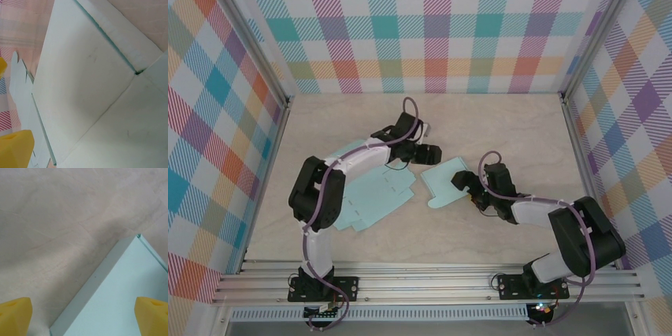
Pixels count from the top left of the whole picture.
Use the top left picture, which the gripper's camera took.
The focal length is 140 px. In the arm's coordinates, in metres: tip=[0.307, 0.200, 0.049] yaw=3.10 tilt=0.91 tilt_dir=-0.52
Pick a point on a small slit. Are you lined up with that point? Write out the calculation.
Small slit: at (137, 72)
Spot straight below the gripper: (108, 131)
Offset right in the image ≈ 0.023 m
Offset up in the image ≈ 0.043 m
Image right, in the arm's axes = (cos(yaw), sin(yaw)) = (cos(3.10), sin(3.10)) = (-0.999, 0.042)
Image up, in the arm's axes = (-sin(yaw), cos(yaw)) = (-0.042, -0.999)
Move = offset right × image right + offset up × image up = 0.023 × (-0.999, 0.042) + 0.043 × (-0.042, -0.999) = (-0.025, -0.042) m
Target = tip + move = (0.307, 0.200) + (-0.025, -0.042) = (0.282, 0.158) m
Distance to move = √((-0.025)² + (-0.042)²) = 0.049 m
Lined up (within 0.02 m)? 0.049 ≥ 0.02, so no
